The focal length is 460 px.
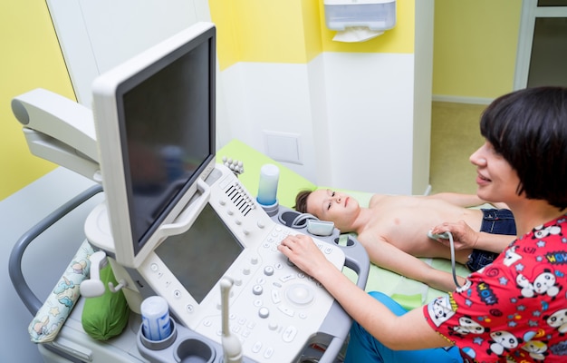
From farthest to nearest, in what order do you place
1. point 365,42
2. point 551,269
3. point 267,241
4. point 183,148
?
1. point 365,42
2. point 267,241
3. point 183,148
4. point 551,269

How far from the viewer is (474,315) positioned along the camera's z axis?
0.90 m

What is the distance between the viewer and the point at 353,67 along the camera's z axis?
2225 millimetres

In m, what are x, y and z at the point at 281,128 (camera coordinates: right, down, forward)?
(-0.01, -0.27, 2.36)

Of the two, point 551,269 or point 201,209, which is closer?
point 551,269

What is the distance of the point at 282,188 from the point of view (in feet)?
6.73

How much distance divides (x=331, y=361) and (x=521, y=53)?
348 centimetres

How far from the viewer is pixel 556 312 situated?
86cm

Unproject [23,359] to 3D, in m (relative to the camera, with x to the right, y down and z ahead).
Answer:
(-0.82, 0.56, 1.47)

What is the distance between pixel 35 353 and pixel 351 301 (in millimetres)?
1083

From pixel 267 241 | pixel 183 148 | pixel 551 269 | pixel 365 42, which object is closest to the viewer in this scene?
pixel 551 269

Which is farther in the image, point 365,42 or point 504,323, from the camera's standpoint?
point 365,42

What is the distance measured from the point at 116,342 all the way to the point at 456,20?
11.8 ft

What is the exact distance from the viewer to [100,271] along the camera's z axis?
121cm

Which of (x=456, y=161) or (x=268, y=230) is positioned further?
(x=456, y=161)

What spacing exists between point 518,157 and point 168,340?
2.64 feet

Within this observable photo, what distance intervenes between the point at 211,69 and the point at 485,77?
337 centimetres

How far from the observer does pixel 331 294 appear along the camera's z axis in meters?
1.13

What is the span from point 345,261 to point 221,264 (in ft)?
1.12

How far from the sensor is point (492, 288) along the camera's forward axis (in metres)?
0.88

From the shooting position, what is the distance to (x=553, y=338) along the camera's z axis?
896mm

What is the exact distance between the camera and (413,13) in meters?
1.99

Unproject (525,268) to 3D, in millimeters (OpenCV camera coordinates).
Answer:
(451, 161, 864)
